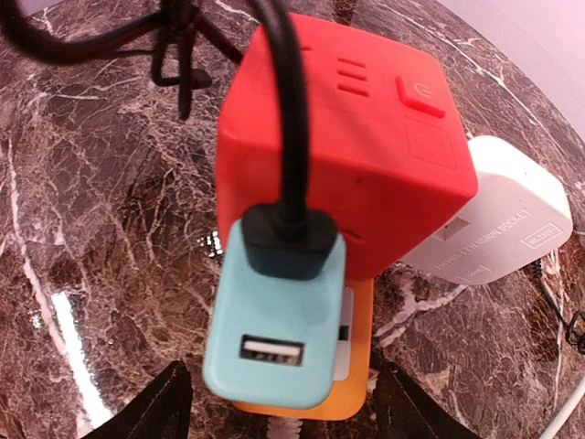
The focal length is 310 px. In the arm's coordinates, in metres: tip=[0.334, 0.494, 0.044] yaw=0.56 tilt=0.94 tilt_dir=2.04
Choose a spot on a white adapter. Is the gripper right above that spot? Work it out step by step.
White adapter: at (516, 219)
Going straight down, the gripper lands at: (285, 379)
Gap right in the image: about 0.070 m
Gap up in the image: about 0.040 m
Image right, in the arm's axes = (cos(yaw), sin(yaw)) = (cos(0.56), sin(0.56)) = (0.847, 0.531)
Image up, in the arm's axes = (-sin(yaw), cos(yaw)) = (-0.531, 0.847)
Move = gap right * image right + gap up * image up = 0.070 * (0.847, 0.531) + 0.040 * (-0.531, 0.847) = (0.038, 0.071) m
Goal = tip + move = (0.334, 0.494) + (0.038, 0.071) = (0.372, 0.565) m
Distance to move = sqrt(0.038^2 + 0.071^2) = 0.081 m
Lined up (within 0.02 m)? 0.081 >= 0.02, so no
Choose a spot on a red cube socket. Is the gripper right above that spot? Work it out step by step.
Red cube socket: at (393, 173)
Going straight down, the gripper lands at: (285, 379)
Gap right in the image: about 0.014 m
Gap up in the image: about 0.036 m
Image right, in the arm's axes = (cos(yaw), sin(yaw)) = (cos(0.56), sin(0.56)) = (0.847, 0.531)
Image up, in the arm's axes = (-sin(yaw), cos(yaw)) = (-0.531, 0.847)
Move = gap right * image right + gap up * image up = 0.014 * (0.847, 0.531) + 0.036 * (-0.531, 0.847) = (-0.007, 0.038) m
Goal = tip + move = (0.334, 0.494) + (-0.007, 0.038) = (0.327, 0.532) m
Distance to move = sqrt((-0.007)^2 + 0.038^2) = 0.039 m
Lined up (within 0.02 m)? 0.039 >= 0.02, so no
